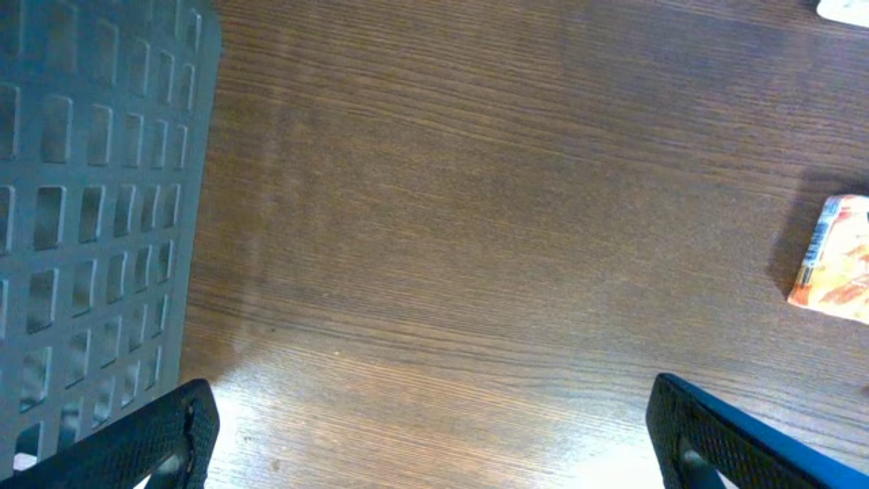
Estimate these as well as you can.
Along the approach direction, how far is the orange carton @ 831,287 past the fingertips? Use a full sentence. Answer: Projected onto the approach axis, the distance from the fingertips to the orange carton @ 831,287 comes to 16.9 cm.
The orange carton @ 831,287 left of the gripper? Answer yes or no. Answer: no
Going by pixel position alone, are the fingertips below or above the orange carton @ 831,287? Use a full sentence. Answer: In the picture, the fingertips are below the orange carton @ 831,287.
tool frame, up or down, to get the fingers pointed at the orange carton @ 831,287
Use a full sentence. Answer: In the gripper frame, the vertical direction toward the orange carton @ 831,287 is down.
